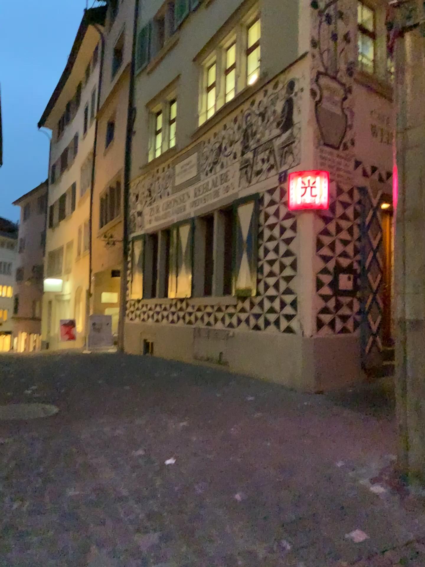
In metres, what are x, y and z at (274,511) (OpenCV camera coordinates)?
(0.38, 1.40, 2.80)

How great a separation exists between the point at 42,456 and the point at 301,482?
6.25ft

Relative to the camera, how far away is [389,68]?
11.5 ft

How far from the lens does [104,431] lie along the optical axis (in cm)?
413

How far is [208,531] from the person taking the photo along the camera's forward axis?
2.56m

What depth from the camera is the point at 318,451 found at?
3.73 meters

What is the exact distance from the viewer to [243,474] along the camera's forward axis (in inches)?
131

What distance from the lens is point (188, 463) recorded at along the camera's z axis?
350cm

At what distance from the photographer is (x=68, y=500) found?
111 inches

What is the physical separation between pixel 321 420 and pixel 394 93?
295cm

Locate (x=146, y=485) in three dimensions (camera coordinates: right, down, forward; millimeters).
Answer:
(-433, 1371, 3096)

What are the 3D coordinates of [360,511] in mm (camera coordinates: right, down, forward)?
(893, 1402, 2805)

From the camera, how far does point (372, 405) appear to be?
16.2ft

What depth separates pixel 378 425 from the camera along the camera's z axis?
14.2ft
